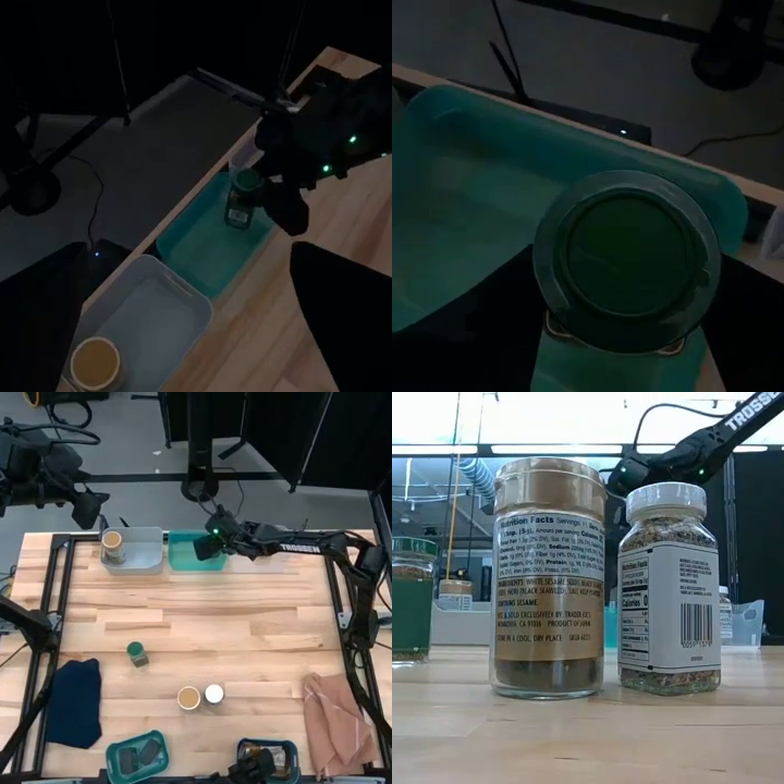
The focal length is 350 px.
> Left or right: where is the green-topped spice jar located at (242, 202) relative to the jaws?
right
> how far away is the green-topped spice jar located at (242, 202) from the camera in this shot
20.6 inches
